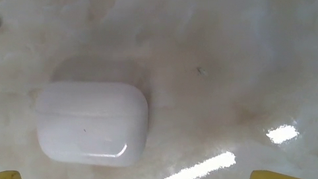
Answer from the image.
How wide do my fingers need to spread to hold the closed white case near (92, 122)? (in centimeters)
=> 6.2
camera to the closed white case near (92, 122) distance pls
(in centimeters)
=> 13.6
